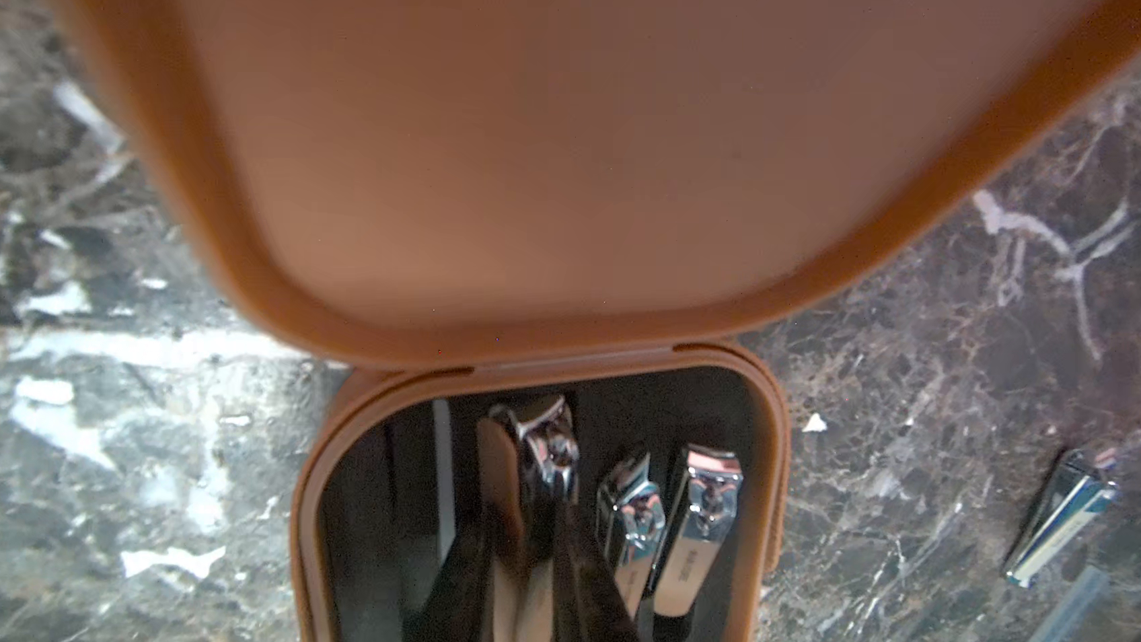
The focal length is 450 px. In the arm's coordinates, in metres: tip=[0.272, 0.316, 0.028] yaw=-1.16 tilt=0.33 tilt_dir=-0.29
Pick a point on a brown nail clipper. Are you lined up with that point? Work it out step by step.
Brown nail clipper: pixel (546, 445)
Spot straight below the gripper: (523, 529)
Offset right in the image ~ 0.004 m
Offset up in the image ~ 0.020 m
Image right, in the arm's axes = (cos(yaw), sin(yaw)) = (cos(-1.16), sin(-1.16)) = (0.399, -0.917)
Image up, in the arm's axes = (-sin(yaw), cos(yaw)) = (0.917, 0.399)
Move = offset right * image right + offset up * image up = 0.004 * (0.399, -0.917) + 0.020 * (0.917, 0.399) = (0.020, 0.004) m
Goal = tip + move = (0.272, 0.316) + (0.020, 0.004) = (0.292, 0.320) m
Length of the move = sqrt(0.020**2 + 0.004**2) = 0.02040 m
Lined up (within 0.02 m)? 0.02040 >= 0.02, so no
